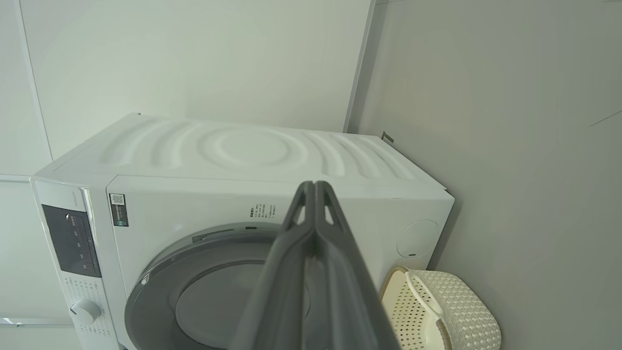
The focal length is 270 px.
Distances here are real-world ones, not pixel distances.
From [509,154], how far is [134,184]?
2.201 feet

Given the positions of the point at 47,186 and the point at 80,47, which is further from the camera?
the point at 80,47

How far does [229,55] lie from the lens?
3.146 feet

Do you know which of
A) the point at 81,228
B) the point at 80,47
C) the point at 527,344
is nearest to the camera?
the point at 527,344

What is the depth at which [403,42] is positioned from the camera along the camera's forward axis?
0.904 meters

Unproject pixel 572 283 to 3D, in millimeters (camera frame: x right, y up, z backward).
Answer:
(367, -151, -370)

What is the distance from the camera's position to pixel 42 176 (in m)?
0.455

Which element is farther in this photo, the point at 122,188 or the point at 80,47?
the point at 80,47

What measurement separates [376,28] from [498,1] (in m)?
0.547

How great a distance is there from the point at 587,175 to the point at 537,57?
218 millimetres

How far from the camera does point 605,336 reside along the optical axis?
321 millimetres

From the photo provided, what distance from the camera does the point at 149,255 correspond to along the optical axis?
0.503 m

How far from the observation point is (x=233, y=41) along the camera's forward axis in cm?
94.8

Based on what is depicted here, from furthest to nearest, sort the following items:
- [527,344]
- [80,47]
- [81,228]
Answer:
[80,47] > [81,228] > [527,344]

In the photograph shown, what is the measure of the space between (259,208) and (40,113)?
0.966 metres

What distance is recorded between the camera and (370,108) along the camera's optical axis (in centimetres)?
108.6

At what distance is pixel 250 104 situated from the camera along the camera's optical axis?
102.7 cm

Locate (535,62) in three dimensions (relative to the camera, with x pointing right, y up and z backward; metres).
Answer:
(0.381, 0.191, -0.468)

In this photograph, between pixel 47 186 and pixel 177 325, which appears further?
pixel 177 325

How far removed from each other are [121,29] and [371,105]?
897mm

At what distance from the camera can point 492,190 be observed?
1.709 ft

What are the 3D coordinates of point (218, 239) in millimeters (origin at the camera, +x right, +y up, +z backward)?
(-169, -118, -488)

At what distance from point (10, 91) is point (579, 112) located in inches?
57.46
